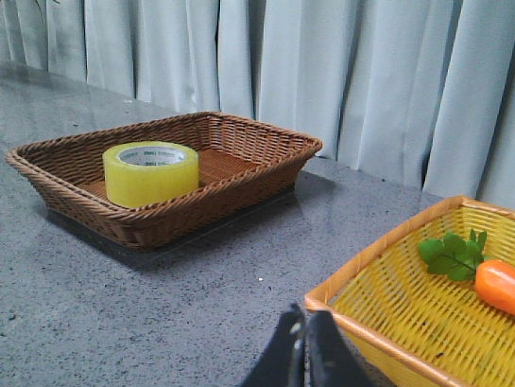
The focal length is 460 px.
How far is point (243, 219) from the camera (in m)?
0.570
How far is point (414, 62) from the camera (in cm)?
64.5
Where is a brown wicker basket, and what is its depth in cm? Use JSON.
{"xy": [259, 151], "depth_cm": 71.6}
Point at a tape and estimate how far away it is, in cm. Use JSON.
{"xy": [145, 172], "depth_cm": 52.5}
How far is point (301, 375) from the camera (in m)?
0.085
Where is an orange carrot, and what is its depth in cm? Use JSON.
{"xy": [503, 286], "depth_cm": 41.5}
